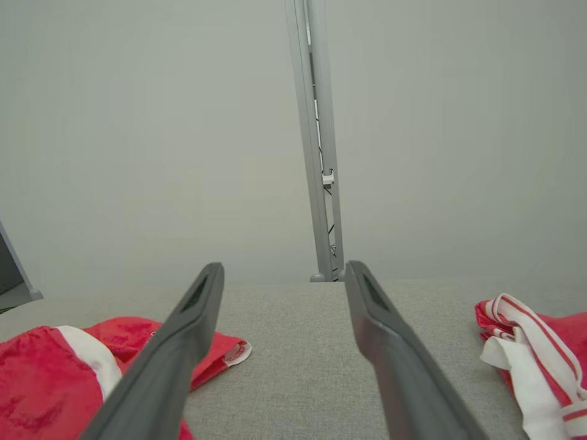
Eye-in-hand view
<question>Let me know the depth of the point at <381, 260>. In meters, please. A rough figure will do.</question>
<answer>0.77</answer>
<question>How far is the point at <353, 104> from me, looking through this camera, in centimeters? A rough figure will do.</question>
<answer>65</answer>
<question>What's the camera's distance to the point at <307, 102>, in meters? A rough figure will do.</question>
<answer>0.66</answer>
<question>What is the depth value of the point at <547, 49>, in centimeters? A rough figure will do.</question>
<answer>56</answer>
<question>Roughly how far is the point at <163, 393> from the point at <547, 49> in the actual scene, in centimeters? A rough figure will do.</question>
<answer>79</answer>
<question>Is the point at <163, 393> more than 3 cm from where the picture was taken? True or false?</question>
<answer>true</answer>
